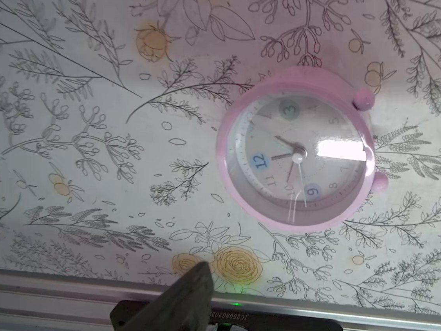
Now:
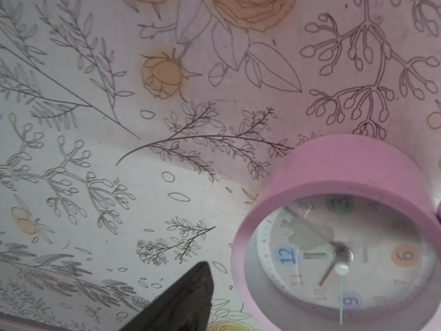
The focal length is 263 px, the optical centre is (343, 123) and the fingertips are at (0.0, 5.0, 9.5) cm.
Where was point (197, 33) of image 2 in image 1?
[172, 6]
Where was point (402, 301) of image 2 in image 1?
[349, 185]
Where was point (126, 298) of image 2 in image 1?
[147, 240]
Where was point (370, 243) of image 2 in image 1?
[316, 139]
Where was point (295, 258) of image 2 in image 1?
[266, 162]
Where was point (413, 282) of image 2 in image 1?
[354, 167]
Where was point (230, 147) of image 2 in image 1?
[210, 92]
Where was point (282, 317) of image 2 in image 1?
[265, 210]
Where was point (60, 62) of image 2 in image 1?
[75, 45]
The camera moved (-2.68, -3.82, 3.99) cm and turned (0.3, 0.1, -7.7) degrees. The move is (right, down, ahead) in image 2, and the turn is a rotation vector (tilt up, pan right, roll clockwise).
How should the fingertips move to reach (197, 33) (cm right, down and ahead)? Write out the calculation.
Match in image 1: (172, 6)
Lens distortion: small, but non-square pixels can throw off triangulation
Estimated depth ≈ 10.6 cm
Right of the camera ≈ -5.9 cm
Down from the camera ≈ -3.4 cm
Offset = (right, down, depth) - fingertips = (-5.9, -3.4, 10.6) - (0.0, 5.0, 9.5) = (-5.9, -8.4, 1.1) cm
Would the fingertips close on that exact spot? no
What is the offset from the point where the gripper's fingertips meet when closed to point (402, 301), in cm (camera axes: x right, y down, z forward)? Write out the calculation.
Match in image 1: (349, 185)
Lens distortion: small
With the camera's turn undone = (349, 185) rotated by (-0.3, -0.1, 7.7) degrees = (340, 187)
Shift in y = 187 - 301 = -114 px
Pixels from centre = 187 - 123 = 64 px
Depth = (focal length · move down - pixels from centre · move ahead) / shift = (263 · (-3.82) - 64 · 3.99) / (-114) = (-1004.66 - 255.36) / (-114) = -1260.02 / (-114) = 11.1 cm
Right of the camera ≈ 2.5 cm
Down from the camera ≈ 7.0 cm
Offset = (right, down, depth) - fingertips = (2.5, 7.0, 11.1) - (0.0, 5.0, 9.5) = (2.5, 2.0, 1.6) cm
Would the fingertips close on that exact spot? no
